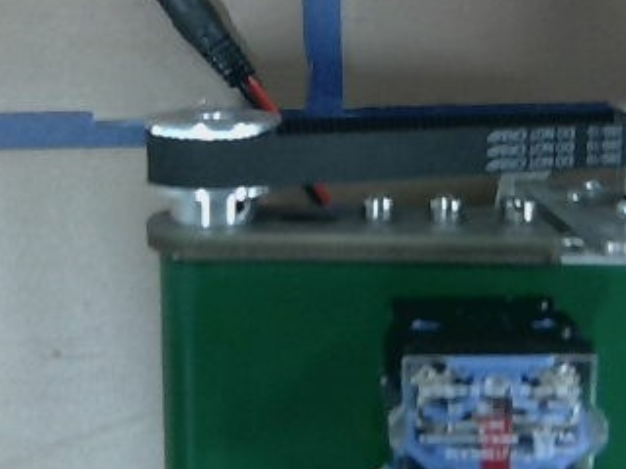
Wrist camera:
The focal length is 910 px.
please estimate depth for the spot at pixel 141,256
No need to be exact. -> 25 centimeters.
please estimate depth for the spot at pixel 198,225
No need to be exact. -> 18 centimeters.
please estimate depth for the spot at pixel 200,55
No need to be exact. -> 24 centimeters.
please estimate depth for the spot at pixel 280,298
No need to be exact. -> 18 centimeters.
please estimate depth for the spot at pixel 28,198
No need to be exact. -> 25 centimeters.
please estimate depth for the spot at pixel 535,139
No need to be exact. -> 19 centimeters.
